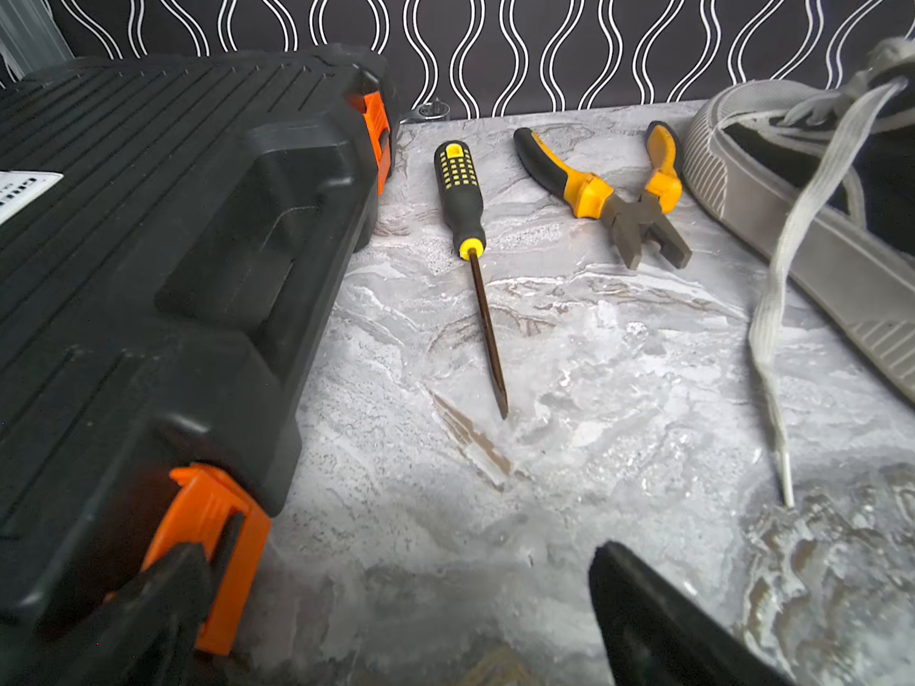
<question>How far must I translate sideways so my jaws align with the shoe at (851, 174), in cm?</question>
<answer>Close to 20.5 centimetres to the right.</answer>
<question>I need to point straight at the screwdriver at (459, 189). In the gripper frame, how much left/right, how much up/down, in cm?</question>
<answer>It's 3.6 centimetres to the right and 5.2 centimetres up.</answer>
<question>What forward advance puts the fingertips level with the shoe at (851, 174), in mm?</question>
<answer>Estimated 133 millimetres.</answer>
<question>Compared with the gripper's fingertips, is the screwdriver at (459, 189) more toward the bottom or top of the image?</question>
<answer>The screwdriver at (459, 189) is closer to the top edge than the gripper's fingertips.</answer>
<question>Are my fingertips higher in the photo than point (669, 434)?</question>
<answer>No.</answer>
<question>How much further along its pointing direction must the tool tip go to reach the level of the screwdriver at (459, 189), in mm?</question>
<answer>194 millimetres along the approach axis.</answer>
